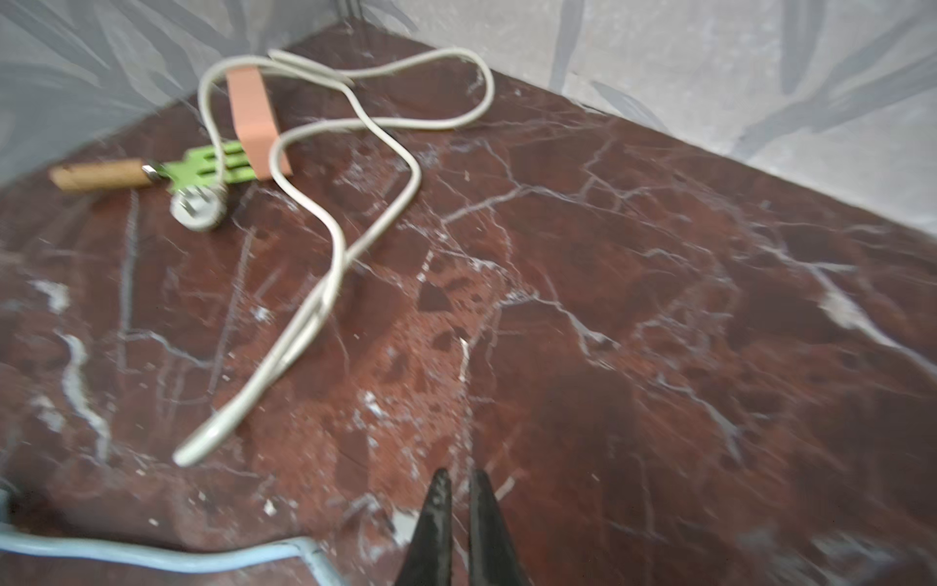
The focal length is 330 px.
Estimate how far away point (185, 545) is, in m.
0.173
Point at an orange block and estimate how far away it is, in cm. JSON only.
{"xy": [252, 111], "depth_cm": 29.7}
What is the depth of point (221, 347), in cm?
23.2
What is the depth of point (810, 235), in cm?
24.3
